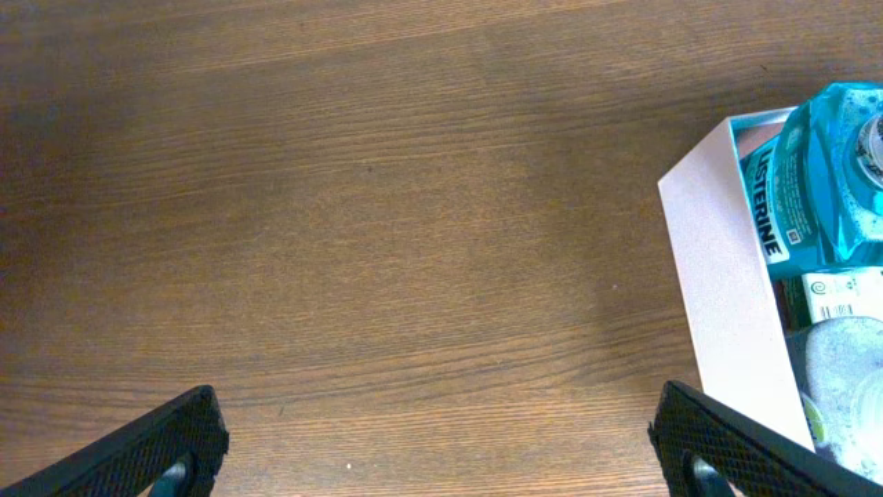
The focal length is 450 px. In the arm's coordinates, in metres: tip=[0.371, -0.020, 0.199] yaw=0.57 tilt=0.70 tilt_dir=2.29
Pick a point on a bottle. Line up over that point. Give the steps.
Bottle: pixel (814, 171)
Spot straight below the gripper: (480, 372)
Gap right in the picture ≈ 0.142 m
Gap up in the picture ≈ 0.084 m
Picture right, in the arm's axes = (cos(yaw), sin(yaw)) = (cos(0.57), sin(0.57)) = (0.842, 0.540)
Picture up, in the arm's axes = (-sin(yaw), cos(yaw)) = (-0.540, 0.842)
Move = gap right * picture right + gap up * picture up = 0.142 * (0.842, 0.540) + 0.084 * (-0.540, 0.842) = (0.074, 0.147) m
New position = tip + move = (0.371, -0.020) + (0.074, 0.147) = (0.445, 0.127) m
Length of the move = sqrt(0.074^2 + 0.147^2) = 0.165 m
Lined up to begin with (within 0.02 m)? 0.165 >= 0.02, so no
